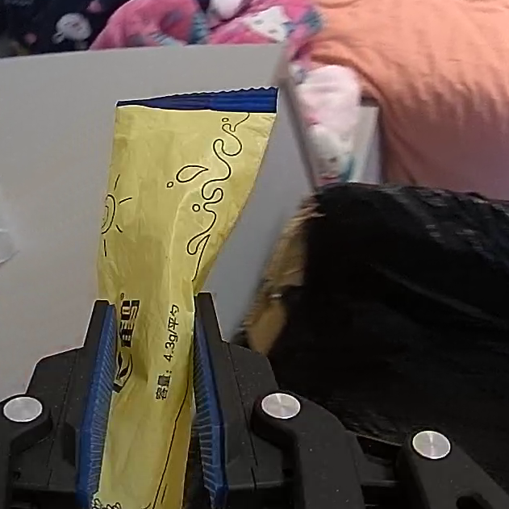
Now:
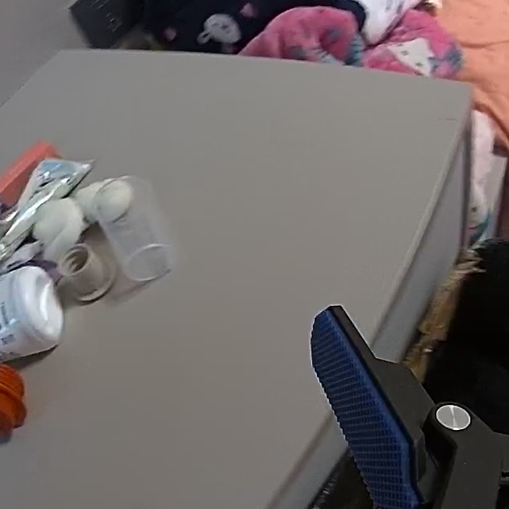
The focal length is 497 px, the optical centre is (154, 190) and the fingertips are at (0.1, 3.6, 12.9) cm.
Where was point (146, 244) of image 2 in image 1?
out of view
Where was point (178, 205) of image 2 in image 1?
[30, 194]
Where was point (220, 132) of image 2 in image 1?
[58, 124]
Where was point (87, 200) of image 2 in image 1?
out of view
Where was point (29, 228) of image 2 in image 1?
out of view
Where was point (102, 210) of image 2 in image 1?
out of view
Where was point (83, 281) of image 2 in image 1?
out of view
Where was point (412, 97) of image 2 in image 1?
[232, 67]
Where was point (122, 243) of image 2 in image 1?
out of view
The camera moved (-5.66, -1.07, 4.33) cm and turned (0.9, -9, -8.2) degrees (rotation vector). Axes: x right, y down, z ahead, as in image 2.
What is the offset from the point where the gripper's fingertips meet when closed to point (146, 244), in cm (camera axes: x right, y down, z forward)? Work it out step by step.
Match in image 1: out of view, so can't triangulate
Depth ~ 31.8 cm
Right of the camera = (x - centre x) * depth / focal length = (146 - 154) * 31.8 / 497 = -0.5 cm
Down from the camera = (y - centre y) * depth / focal length = (244 - 190) * 31.8 / 497 = 3.5 cm
Offset = (right, down, depth) - fingertips = (-0.5, 3.5, 31.8) - (0.1, 3.6, 12.9) = (-0.6, -0.1, 18.9) cm
Between the fingers? no
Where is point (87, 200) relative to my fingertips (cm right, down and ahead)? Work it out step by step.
Match in image 1: out of view, so can't triangulate
Depth ~ 34.4 cm
Right of the camera = (x - centre x) * depth / focal length = (87 - 154) * 34.4 / 497 = -4.6 cm
Down from the camera = (y - centre y) * depth / focal length = (200 - 190) * 34.4 / 497 = 0.7 cm
Offset = (right, down, depth) - fingertips = (-4.6, 0.7, 34.4) - (0.1, 3.6, 12.9) = (-4.7, -2.9, 21.5) cm
Between the fingers? no
